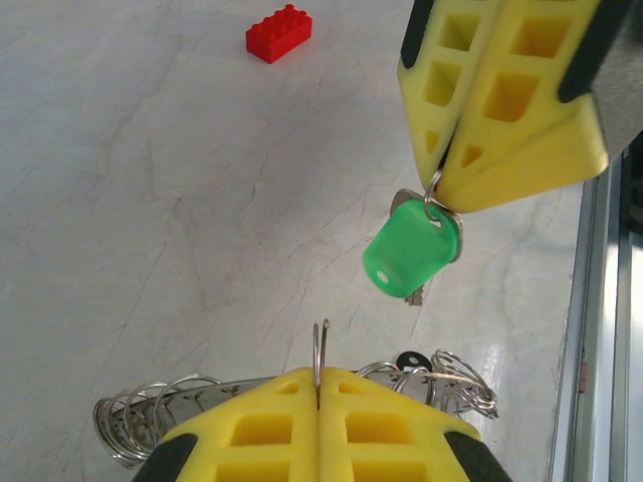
The true width of the green key is 0.020 m.
